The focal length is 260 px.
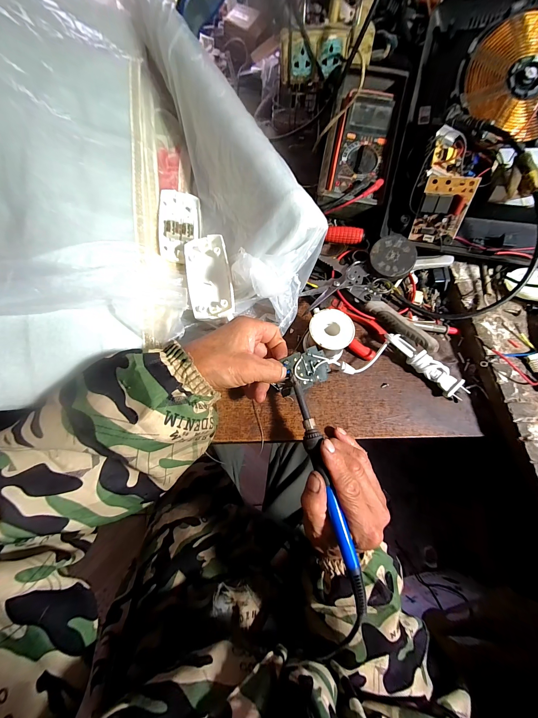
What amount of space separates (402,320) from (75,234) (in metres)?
0.391

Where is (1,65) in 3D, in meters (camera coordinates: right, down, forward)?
(-0.304, -0.333, 0.299)

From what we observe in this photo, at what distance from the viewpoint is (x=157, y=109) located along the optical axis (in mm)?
382

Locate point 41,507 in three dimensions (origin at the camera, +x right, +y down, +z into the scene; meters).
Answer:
(-0.190, 0.124, 0.220)

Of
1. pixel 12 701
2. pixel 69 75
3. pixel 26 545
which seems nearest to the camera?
pixel 12 701

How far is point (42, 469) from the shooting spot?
22.9cm

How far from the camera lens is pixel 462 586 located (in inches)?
30.16

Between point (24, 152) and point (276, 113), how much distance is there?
44.2 cm

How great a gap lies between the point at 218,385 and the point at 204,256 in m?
0.185

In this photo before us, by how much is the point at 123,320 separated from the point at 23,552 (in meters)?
0.231

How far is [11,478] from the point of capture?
0.218 meters

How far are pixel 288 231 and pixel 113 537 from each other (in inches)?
47.11

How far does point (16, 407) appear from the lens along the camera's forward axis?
25.4cm

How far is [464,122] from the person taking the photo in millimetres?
323

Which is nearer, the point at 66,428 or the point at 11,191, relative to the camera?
the point at 66,428

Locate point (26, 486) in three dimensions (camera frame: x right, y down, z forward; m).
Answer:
(-0.201, 0.106, 0.219)

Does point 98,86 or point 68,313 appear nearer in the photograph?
point 68,313

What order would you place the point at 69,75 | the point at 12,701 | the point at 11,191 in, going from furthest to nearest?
1. the point at 69,75
2. the point at 11,191
3. the point at 12,701

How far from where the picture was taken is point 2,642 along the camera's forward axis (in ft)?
0.639

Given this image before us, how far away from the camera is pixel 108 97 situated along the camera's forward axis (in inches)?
13.61

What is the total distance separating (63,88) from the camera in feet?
1.064

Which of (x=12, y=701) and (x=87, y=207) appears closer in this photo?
(x=12, y=701)

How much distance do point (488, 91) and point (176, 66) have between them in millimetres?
405
